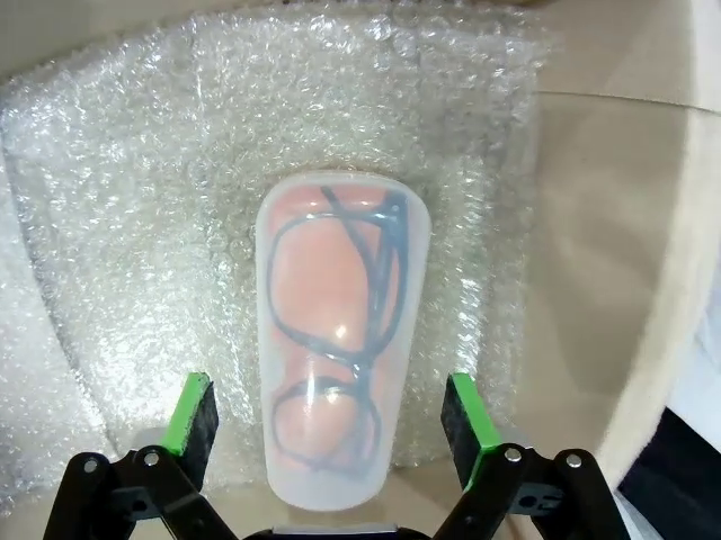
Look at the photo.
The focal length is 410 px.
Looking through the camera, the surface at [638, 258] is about 9cm away.
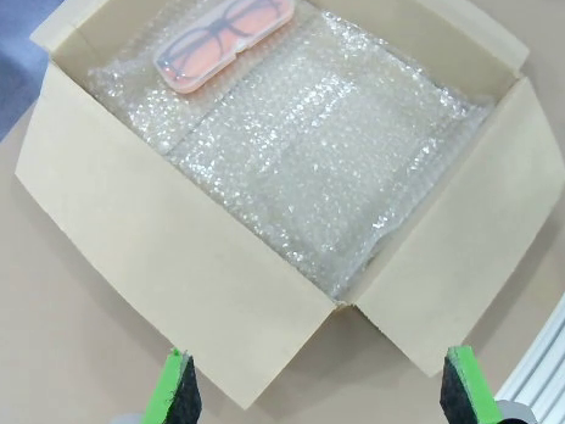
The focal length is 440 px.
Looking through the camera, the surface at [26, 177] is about 41cm away.
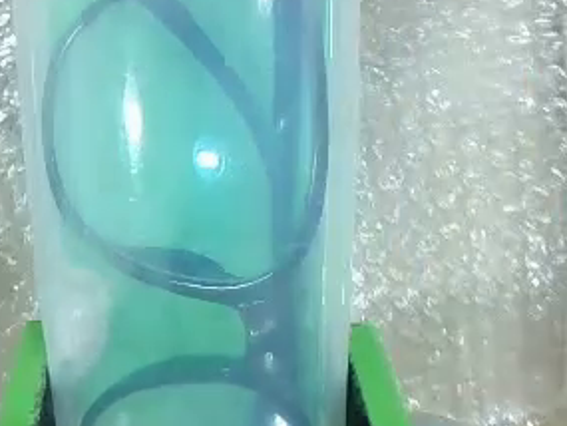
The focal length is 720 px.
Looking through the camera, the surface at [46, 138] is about 11cm away.
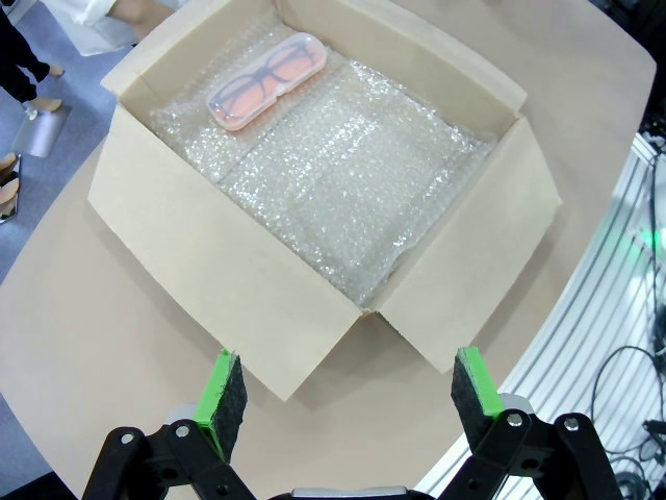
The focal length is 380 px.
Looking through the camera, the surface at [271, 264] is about 31cm away.
